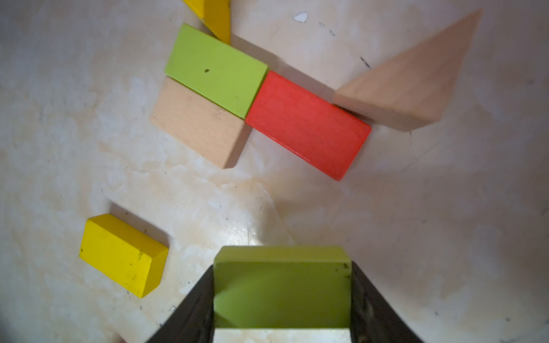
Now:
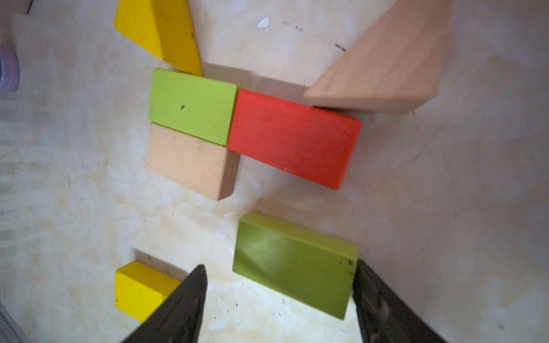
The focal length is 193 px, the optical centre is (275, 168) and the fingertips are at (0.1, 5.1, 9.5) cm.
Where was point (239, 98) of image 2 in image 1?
[267, 78]
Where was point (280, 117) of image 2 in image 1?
[302, 105]
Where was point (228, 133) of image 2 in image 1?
[249, 108]
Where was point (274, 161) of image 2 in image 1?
[288, 143]
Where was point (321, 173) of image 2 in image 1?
[329, 164]
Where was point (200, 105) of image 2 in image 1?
[226, 73]
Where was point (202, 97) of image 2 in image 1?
[230, 67]
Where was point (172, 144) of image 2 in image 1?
[187, 104]
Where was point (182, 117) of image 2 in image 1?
[204, 80]
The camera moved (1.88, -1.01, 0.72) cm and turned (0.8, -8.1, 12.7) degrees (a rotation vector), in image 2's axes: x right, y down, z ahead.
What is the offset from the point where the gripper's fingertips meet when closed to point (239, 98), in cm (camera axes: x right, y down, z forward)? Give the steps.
In image 1: (267, 78)
Lens distortion: small
Corrected for the turn = (267, 78) rotated by (-0.8, 8.1, -12.7) degrees = (275, 82)
Parallax in x = 275 − 239 = 36 px
Pixels from centre = 275 − 275 = 0 px
Depth = (focal length × move right − pixels from centre × move ahead) ÷ parallax = (193 × 1.88 − 0 × 0.72) ÷ 36 = (362.84 − 0) ÷ 36 = 362.84 ÷ 36 = 10.1 cm
Right of the camera ≈ -1.9 cm
Down from the camera ≈ -3.4 cm
Offset = (right, down, depth) − fingertips = (-1.9, -3.4, 10.1) − (0.1, 5.1, 9.5) = (-2.0, -8.5, 0.6) cm
Between the fingers? no
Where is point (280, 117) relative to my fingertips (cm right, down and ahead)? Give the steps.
In image 1: (302, 105)
Lens distortion: small
Corrected for the turn = (302, 105) rotated by (-0.8, 8.1, -12.7) degrees = (315, 99)
Parallax in x = 315 − 280 = 35 px
Pixels from centre = 315 − 275 = 40 px
Depth = (focal length × move right − pixels from centre × move ahead) ÷ parallax = (193 × 1.88 − 40 × 0.72) ÷ 35 = (362.84 − 28.8) ÷ 35 = 334.04 ÷ 35 = 9.5 cm
Right of the camera = (x − centre x) × depth ÷ focal length = (280 − 275) × 9.5 ÷ 193 = 0.2 cm
Down from the camera = (y − centre y) × depth ÷ focal length = (117 − 168) × 9.5 ÷ 193 = -2.5 cm
Offset = (right, down, depth) − fingertips = (0.2, -2.5, 9.5) − (0.1, 5.1, 9.5) = (0.1, -7.6, 0.0) cm
Between the fingers? no
